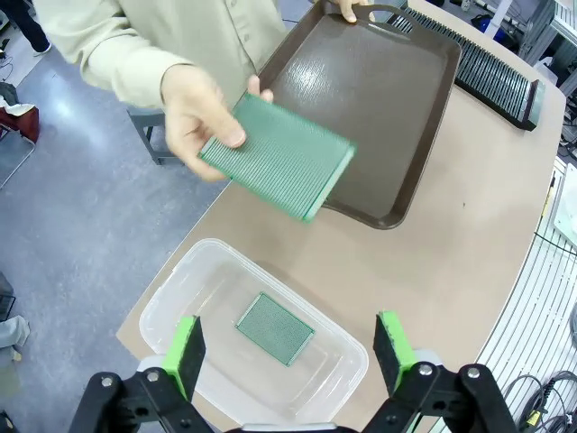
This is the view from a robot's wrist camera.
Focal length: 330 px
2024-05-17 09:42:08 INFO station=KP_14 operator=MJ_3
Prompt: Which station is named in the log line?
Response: KP_14

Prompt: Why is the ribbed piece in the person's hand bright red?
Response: It isn't red; the ribbed piece in the person's hand is green.

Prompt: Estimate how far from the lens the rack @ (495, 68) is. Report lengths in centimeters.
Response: 67.1 cm

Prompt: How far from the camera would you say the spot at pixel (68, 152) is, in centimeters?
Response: 165.3 cm

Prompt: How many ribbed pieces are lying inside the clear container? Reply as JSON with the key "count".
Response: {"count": 1}

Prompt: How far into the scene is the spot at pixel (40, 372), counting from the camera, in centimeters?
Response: 129.4 cm

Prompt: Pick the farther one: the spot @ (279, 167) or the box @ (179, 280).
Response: the box

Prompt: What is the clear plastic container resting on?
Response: The tan table

